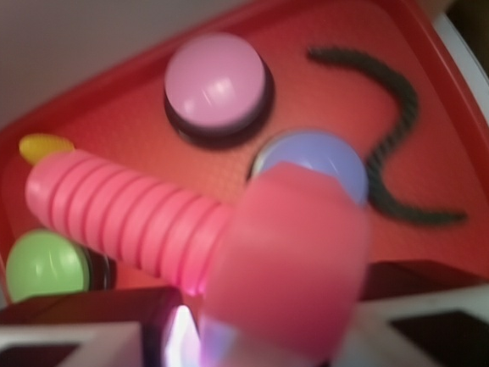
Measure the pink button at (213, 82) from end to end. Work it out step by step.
Actual size ≈ 7.1 cm
Opposite edges: (164, 82), (265, 82)
Size in the image = 265 - 164 = 101 px
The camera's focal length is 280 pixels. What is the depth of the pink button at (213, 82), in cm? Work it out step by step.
Distance = focal length · actual size / size in the image = 280 · 7.1 / 101 = 19.7 cm
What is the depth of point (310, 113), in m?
0.22
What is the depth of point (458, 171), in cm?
20.3
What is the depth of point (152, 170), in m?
0.23
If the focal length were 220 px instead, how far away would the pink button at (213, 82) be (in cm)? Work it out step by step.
Distance = focal length · actual size / size in the image = 220 · 7.1 / 101 = 15.5 cm
